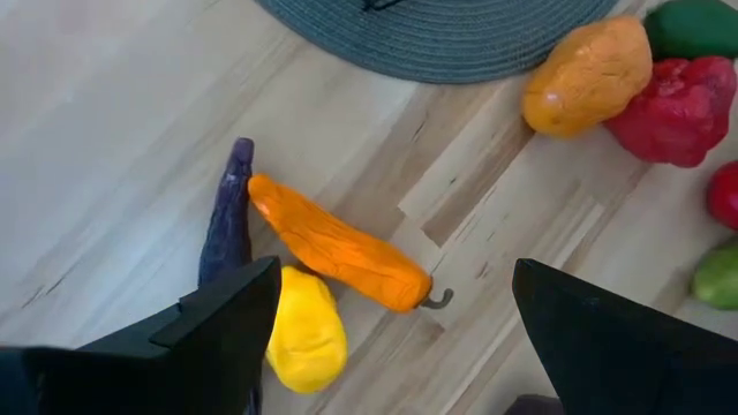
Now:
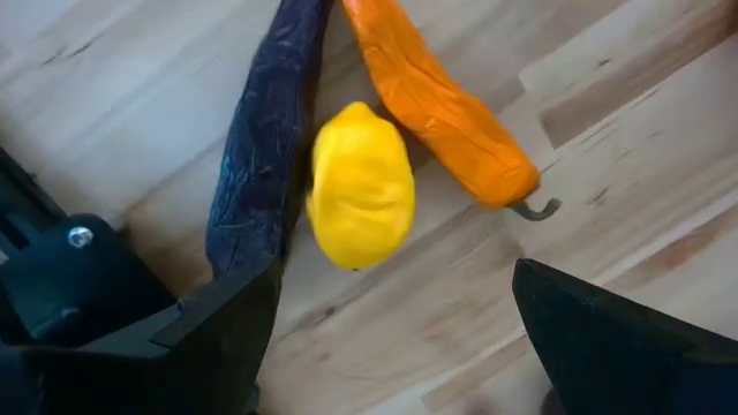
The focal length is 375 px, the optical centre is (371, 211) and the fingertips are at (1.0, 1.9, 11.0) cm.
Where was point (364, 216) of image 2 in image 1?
[311, 356]
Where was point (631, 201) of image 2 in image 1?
[507, 266]
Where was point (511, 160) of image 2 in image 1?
[406, 278]
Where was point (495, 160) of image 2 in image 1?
[395, 281]
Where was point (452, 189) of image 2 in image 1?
[371, 304]
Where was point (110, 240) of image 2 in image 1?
out of view
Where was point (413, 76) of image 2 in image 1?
[320, 241]
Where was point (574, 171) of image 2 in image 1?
[458, 258]
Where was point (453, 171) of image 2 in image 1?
[367, 294]
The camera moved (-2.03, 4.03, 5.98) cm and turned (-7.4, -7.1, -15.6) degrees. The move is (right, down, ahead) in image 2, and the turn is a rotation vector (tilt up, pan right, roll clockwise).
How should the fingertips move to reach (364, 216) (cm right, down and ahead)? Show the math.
Match in image 1: (311, 356)
Lens distortion: small
Without the rotation = (311, 356) rotated by (7.4, 7.1, 15.6) degrees = (330, 287)
Disparity in y = 287 - 216 = 71 px
Pixels from centre = 287 - 211 = 76 px
Depth = (focal length · move down - pixels from centre · move ahead) / disparity = (375 · 4.03 - 76 · 5.98) / 71 = (1511.25 - 454.48) / 71 = 1056.77 / 71 = 14.9 cm
Right of the camera = (x - centre x) · depth / focal length = (364 - 371) · 14.9 / 375 = -0.3 cm
Down from the camera = (y - centre y) · depth / focal length = (216 - 211) · 14.9 / 375 = 0.2 cm
Offset = (right, down, depth) - fingertips = (-0.3, 0.2, 14.9) - (1.0, 1.9, 11.0) = (-1.3, -1.7, 3.9) cm
If I closed now, would that point be between the fingertips? no
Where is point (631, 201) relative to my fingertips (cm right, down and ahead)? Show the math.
Match in image 1: (507, 266)
Lens distortion: small
Without the rotation = (507, 266) rotated by (7.4, 7.1, 15.6) degrees = (545, 261)
Disparity in x = 545 - 631 = -86 px
Pixels from centre = 545 - 371 = 174 px
Depth = (focal length · move right - pixels from centre · move ahead) / disparity = (375 · (-2.03) - 174 · 5.98) / (-86) = (-761.25 - 1040.52) / (-86) = -1801.77 / (-86) = 21.0 cm
Right of the camera ≈ 14.8 cm
Down from the camera ≈ -0.6 cm
Offset = (right, down, depth) - fingertips = (14.8, -0.6, 21.0) - (1.0, 1.9, 11.0) = (13.8, -2.5, 10.0) cm
If I closed now, would that point be between the fingertips? no
